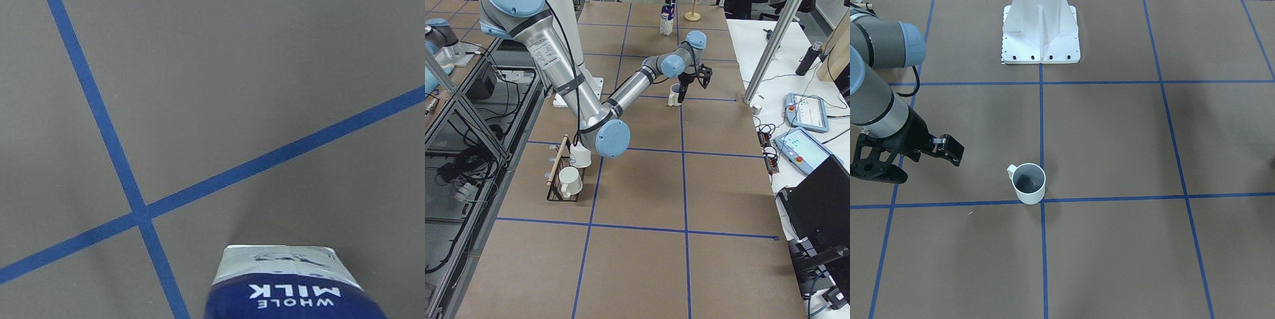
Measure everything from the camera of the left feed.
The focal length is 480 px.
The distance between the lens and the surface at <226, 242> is 0.333 m.
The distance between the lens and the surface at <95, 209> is 0.342 m.
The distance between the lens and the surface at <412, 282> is 0.322 m.
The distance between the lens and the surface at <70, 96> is 0.345 m.
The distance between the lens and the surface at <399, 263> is 0.323 m.
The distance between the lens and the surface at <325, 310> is 0.191 m.
